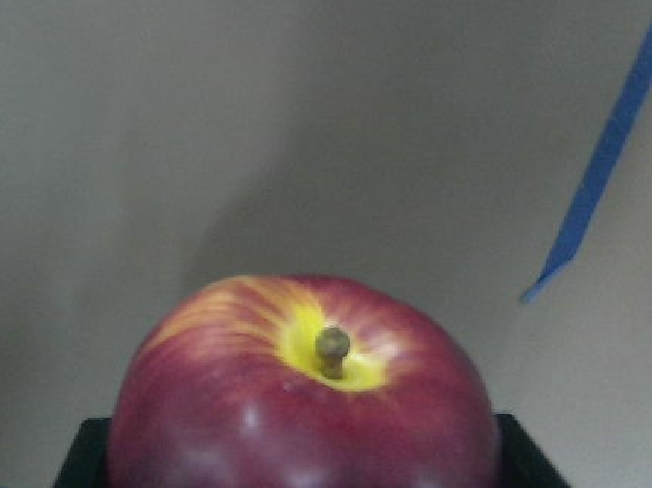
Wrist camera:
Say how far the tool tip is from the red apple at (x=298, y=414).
Close to 45 millimetres.
